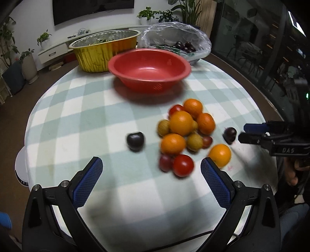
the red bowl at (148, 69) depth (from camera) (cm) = 33
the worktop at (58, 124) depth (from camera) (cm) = 20
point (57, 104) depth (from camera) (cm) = 23
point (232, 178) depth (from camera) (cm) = 15
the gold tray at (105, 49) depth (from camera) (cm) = 26
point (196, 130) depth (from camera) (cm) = 19
